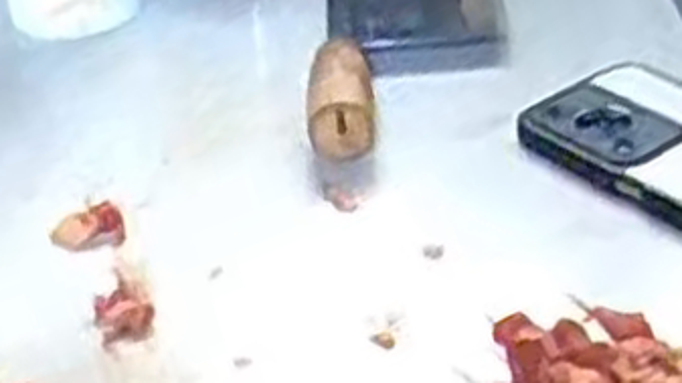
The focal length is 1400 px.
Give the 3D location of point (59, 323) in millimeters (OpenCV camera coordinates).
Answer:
(-118, 55, 583)

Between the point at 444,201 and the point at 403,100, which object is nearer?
the point at 444,201

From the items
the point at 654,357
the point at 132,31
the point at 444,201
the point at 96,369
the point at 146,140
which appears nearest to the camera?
the point at 654,357

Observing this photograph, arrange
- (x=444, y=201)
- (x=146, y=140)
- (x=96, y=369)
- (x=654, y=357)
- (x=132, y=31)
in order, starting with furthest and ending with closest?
(x=132, y=31) → (x=146, y=140) → (x=444, y=201) → (x=96, y=369) → (x=654, y=357)

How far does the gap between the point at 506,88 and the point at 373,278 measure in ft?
0.521

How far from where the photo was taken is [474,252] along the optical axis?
600 mm

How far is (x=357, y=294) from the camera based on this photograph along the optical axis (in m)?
0.585

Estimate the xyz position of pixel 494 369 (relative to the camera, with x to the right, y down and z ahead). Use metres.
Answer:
(0.058, 0.067, 0.527)

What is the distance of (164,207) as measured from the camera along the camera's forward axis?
2.114 feet

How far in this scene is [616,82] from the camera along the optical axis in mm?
695

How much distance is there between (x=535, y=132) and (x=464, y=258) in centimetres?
9.2

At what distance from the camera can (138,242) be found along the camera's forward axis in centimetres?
62.2

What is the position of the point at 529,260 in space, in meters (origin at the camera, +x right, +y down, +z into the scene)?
(0.079, 0.029, 0.590)

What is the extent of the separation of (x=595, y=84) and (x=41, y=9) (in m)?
0.328

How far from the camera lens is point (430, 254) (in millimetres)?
602

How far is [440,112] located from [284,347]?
182 mm

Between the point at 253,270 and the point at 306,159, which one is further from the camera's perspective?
the point at 306,159

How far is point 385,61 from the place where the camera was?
73.0 cm

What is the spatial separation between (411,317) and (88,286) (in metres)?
0.142

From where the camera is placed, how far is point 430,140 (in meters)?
0.673

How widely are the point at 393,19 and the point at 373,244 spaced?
7.38 inches

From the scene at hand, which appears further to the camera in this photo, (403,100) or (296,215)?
(403,100)

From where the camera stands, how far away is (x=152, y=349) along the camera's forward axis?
0.563 meters
